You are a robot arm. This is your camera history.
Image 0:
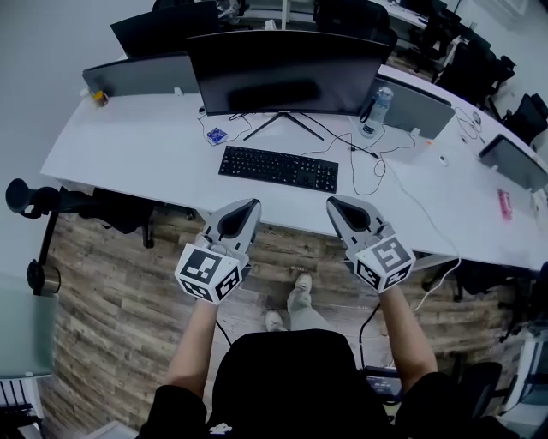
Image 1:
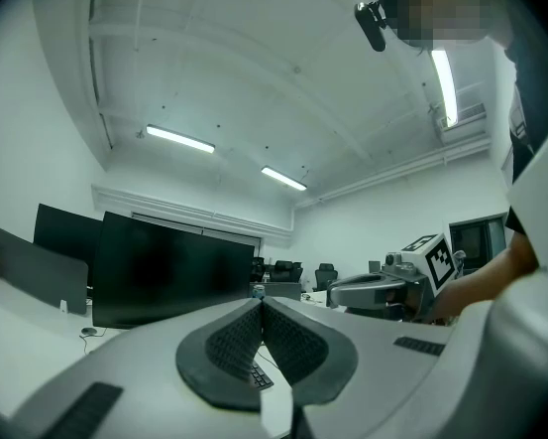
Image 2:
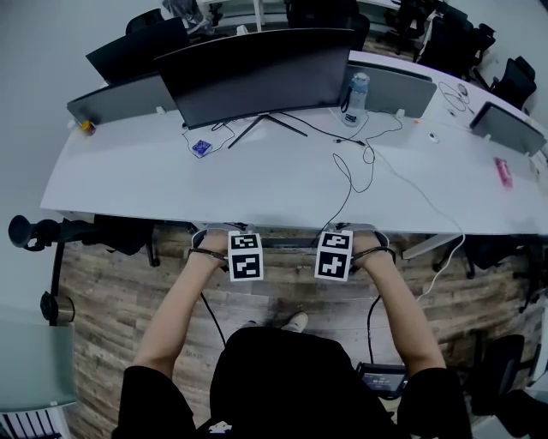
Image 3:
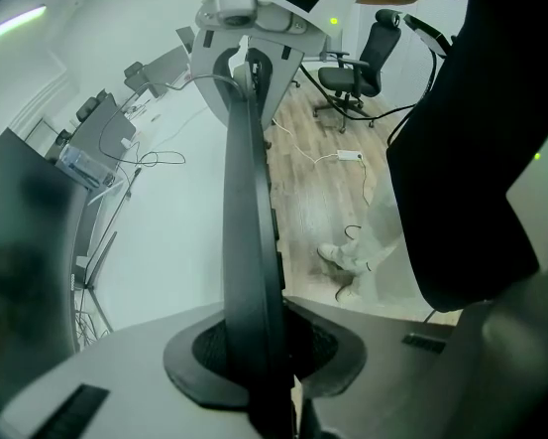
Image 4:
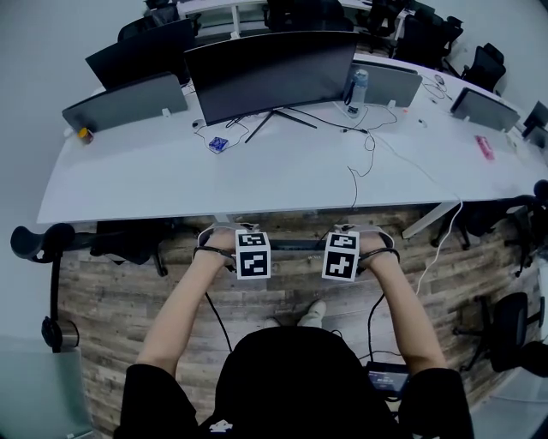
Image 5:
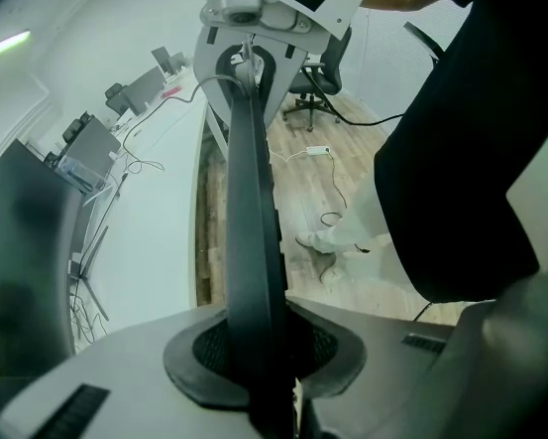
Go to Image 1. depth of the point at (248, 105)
about 2.20 m
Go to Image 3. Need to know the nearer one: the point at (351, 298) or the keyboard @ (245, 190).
the keyboard @ (245, 190)
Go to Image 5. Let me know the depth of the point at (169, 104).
about 0.72 m
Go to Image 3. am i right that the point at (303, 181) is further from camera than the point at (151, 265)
yes
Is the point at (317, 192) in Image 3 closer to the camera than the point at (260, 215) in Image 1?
yes
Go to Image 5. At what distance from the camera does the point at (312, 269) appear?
about 0.99 m
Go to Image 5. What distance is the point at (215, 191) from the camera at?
about 1.32 m
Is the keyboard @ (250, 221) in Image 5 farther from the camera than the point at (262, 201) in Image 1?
no
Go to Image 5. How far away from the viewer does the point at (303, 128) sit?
about 1.54 m
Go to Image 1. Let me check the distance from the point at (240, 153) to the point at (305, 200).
about 2.47 m
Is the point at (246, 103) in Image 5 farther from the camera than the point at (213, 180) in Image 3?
no
